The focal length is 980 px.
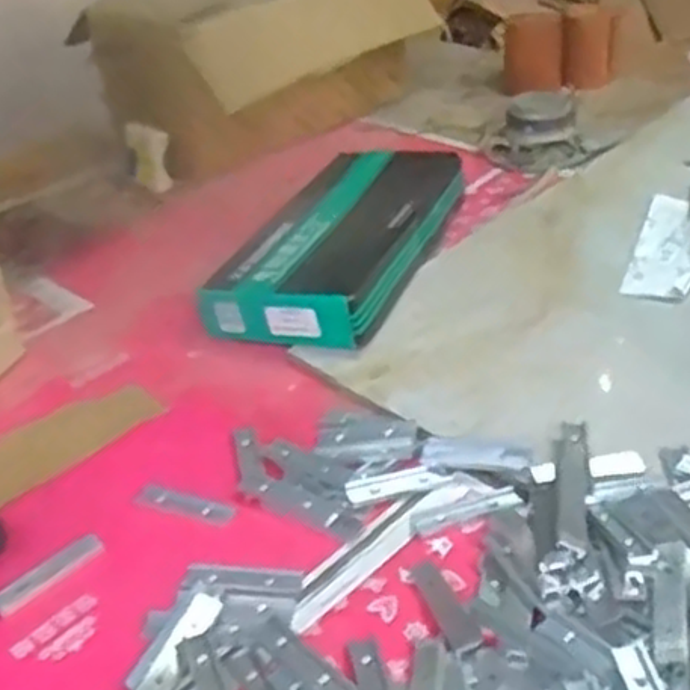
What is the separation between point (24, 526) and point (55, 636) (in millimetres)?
97

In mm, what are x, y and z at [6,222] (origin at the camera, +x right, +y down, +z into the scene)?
(-376, -137, 1092)

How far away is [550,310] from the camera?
84.4 centimetres

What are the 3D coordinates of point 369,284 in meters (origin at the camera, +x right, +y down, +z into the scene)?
(0.021, -0.052, 0.832)

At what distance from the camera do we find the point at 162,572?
0.66 meters

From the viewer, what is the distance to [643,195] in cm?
98.4

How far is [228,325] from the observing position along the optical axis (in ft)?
2.80

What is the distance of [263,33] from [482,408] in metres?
0.56

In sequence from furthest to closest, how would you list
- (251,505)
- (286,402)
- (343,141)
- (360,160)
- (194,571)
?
(343,141)
(360,160)
(286,402)
(251,505)
(194,571)

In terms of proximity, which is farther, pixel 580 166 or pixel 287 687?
pixel 580 166

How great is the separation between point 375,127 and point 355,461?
0.64 meters

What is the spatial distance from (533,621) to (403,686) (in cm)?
8.7

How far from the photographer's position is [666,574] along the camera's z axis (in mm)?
575

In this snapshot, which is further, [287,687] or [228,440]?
[228,440]

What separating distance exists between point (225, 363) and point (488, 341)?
0.743 ft

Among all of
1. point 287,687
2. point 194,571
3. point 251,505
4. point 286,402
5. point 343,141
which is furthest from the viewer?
point 343,141

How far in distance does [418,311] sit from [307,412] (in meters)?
0.15

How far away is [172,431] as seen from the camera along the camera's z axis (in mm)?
785

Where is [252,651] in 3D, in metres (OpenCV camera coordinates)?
(-0.055, 0.184, 0.606)

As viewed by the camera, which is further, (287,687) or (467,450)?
(467,450)

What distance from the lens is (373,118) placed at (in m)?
1.29

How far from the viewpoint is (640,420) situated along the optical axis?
0.73 meters

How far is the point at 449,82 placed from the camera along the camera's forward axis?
1301mm
